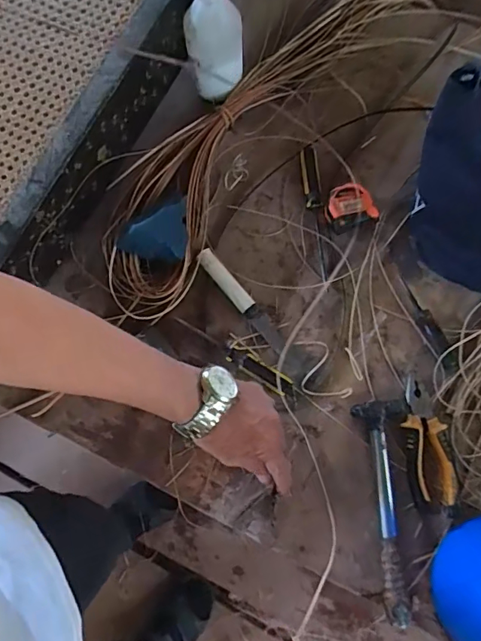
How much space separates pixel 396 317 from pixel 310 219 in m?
0.173

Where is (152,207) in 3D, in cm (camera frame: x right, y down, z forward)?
(-11.0, -14.2, 59.0)

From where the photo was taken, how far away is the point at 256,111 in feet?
2.158

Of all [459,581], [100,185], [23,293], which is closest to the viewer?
[23,293]

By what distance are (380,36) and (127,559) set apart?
117.8 centimetres

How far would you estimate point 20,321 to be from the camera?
34.1 centimetres

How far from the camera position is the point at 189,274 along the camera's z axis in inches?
23.56

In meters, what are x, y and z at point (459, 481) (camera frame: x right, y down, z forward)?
(0.252, 0.185, 0.541)

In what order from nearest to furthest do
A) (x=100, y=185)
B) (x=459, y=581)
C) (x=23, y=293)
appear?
(x=23, y=293) → (x=459, y=581) → (x=100, y=185)

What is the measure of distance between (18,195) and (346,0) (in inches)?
21.41

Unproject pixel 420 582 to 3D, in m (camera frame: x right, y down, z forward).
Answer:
(0.198, 0.288, 0.516)

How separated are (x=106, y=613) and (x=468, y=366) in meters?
1.013

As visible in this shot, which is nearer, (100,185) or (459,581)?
(459,581)

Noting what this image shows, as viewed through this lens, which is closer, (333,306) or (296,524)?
(296,524)

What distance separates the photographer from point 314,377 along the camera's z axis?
0.584 m

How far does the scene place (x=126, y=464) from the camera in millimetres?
553

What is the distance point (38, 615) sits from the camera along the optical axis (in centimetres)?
41.8

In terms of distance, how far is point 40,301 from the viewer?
0.346 metres

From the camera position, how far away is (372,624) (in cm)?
107.3

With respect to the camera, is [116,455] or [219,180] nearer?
[116,455]

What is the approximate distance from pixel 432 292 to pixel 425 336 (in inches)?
2.46

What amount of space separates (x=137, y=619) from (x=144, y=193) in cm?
97.9

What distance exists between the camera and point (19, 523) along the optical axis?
48.6cm
